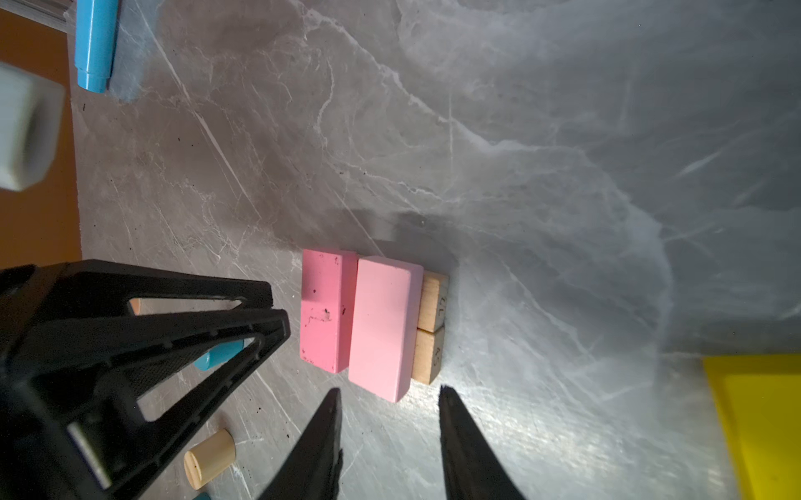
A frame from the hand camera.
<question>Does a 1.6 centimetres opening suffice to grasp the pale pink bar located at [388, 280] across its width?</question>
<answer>nope</answer>
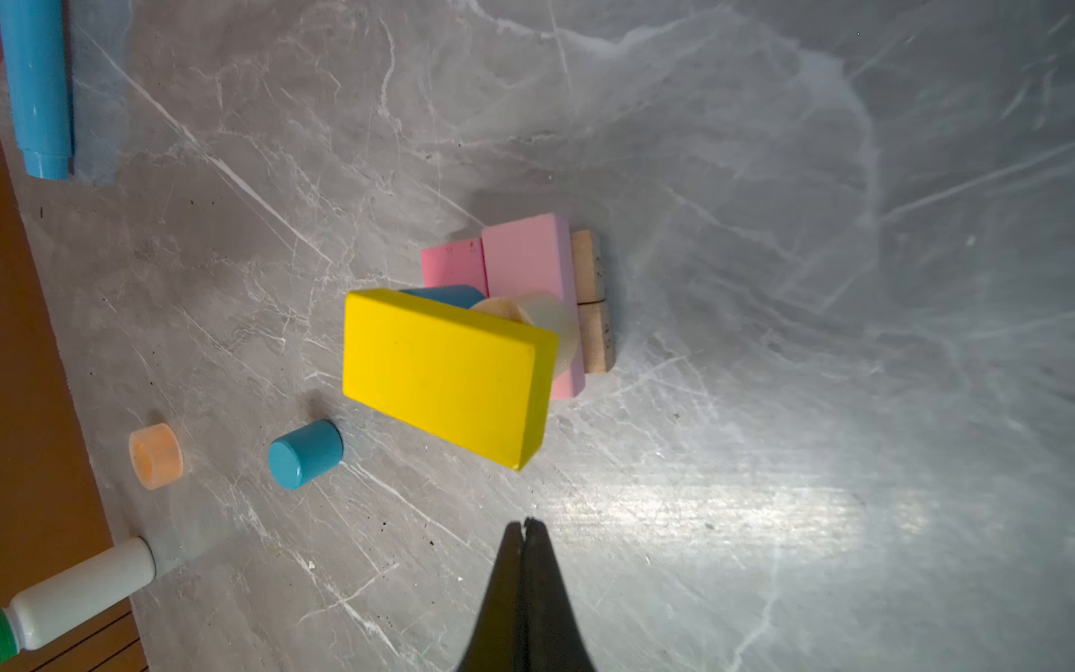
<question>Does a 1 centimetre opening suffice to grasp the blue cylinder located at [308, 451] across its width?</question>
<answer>nope</answer>
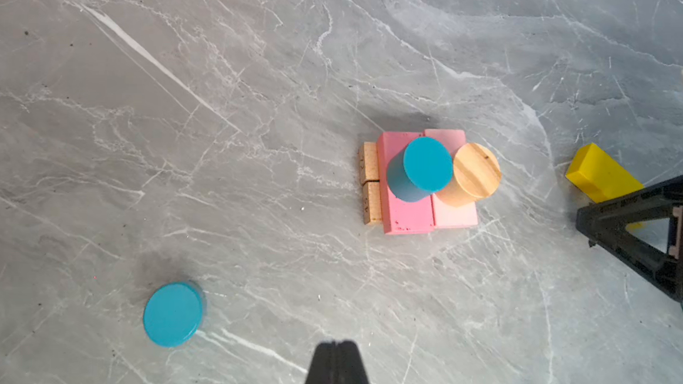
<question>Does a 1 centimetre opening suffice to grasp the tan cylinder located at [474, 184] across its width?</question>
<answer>nope</answer>
